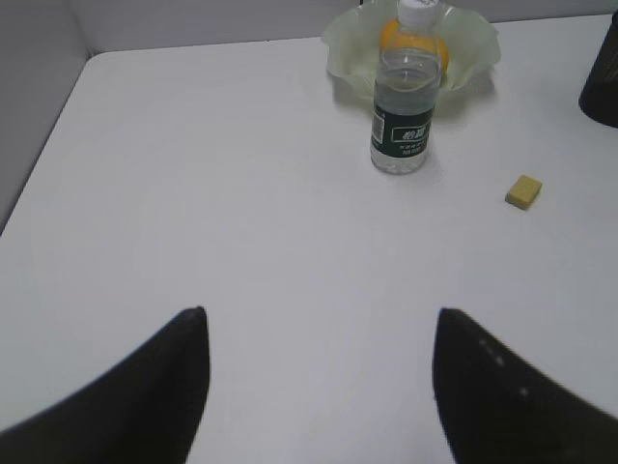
Q: If the small yellow eraser stays put, which way does the bottle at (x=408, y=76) go to reach it, right or left?
A: right
Q: Looking at the picture, is the bottle down or up from the small yellow eraser? Just say which.
A: up
